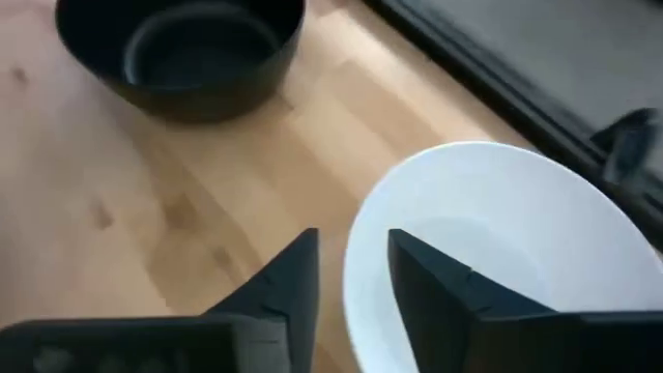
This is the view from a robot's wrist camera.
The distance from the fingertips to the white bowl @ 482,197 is 14.0 cm.
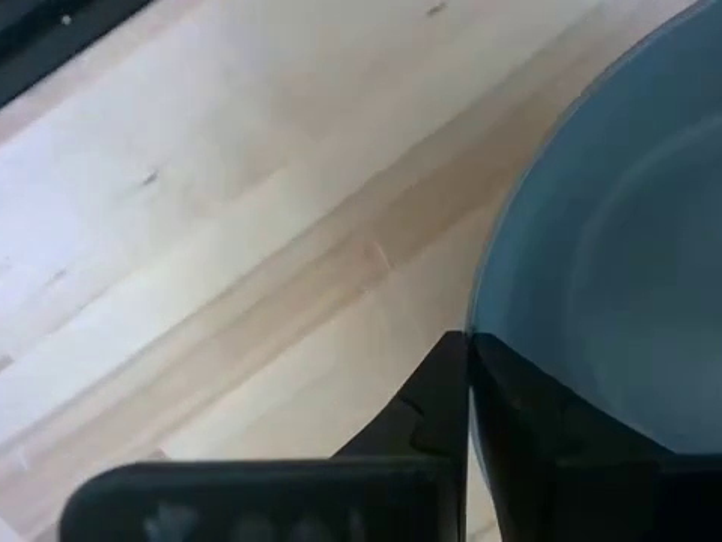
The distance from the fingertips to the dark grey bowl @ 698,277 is 6.3 cm.
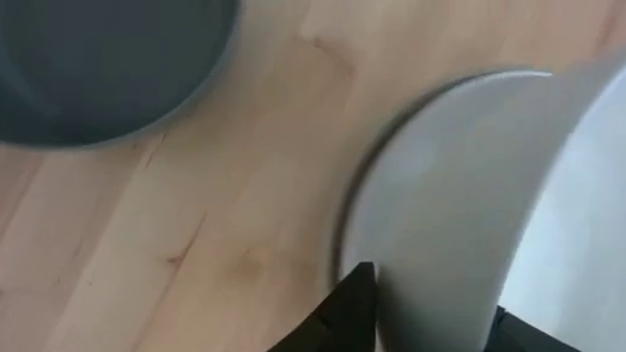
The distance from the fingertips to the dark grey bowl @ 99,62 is 22.0 cm.
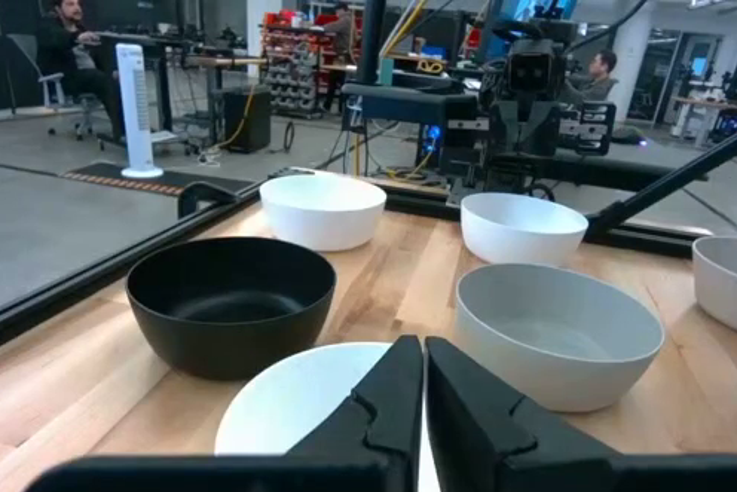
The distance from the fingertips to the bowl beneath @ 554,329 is 40.7 cm.
